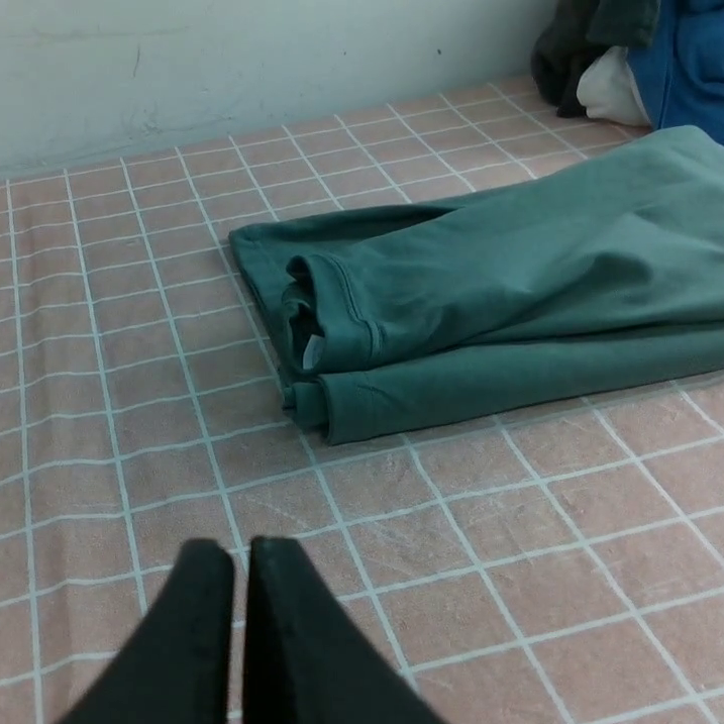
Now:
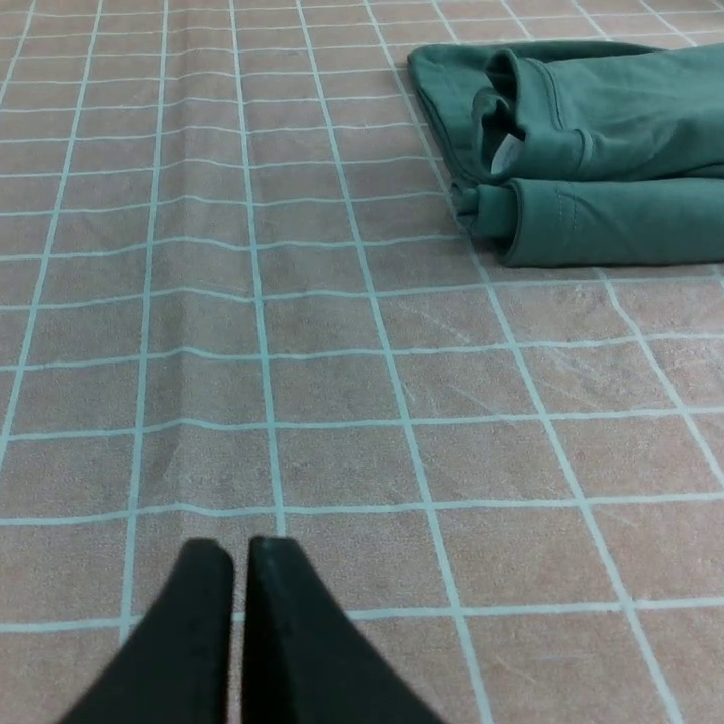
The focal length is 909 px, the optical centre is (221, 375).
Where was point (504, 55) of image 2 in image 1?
[301, 256]
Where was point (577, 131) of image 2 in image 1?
[365, 324]
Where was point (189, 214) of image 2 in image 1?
[57, 435]
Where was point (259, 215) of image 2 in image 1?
[118, 423]
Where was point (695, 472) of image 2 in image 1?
[493, 625]
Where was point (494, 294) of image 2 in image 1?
[322, 475]
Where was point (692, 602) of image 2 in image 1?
out of view
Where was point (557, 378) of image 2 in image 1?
[379, 551]
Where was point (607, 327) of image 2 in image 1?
[414, 493]
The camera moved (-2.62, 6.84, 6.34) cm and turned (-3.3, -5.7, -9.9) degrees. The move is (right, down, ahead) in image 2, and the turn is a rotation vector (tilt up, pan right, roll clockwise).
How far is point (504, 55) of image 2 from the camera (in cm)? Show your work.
Match in image 1: (301, 256)
Lens distortion: small
Without the rotation = (301, 256) rotated by (3.3, 5.7, 9.9) degrees = (418, 224)
Parallax in y = 224 - 55 = 169 px
Pixels from centre = 224 - 375 = -151 px
Depth = (focal length * move down - pixels from centre * move ahead) / parallax = (909 * 6.84 - (-151) * 6.34) / 169 = (6217.56 - (-957.34)) / 169 = 7174.9 / 169 = 42.5 cm
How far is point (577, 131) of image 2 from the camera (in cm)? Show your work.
Match in image 1: (365, 324)
Lens distortion: small
Without the rotation = (365, 324) rotated by (3.3, 5.7, 9.9) degrees = (471, 304)
Parallax in y = 304 - 131 = 173 px
Pixels from centre = 304 - 375 = -71 px
Depth = (focal length * move down - pixels from centre * move ahead) / parallax = (909 * 6.84 - (-71) * 6.34) / 173 = (6217.56 - (-450.14)) / 173 = 6667.7 / 173 = 38.5 cm
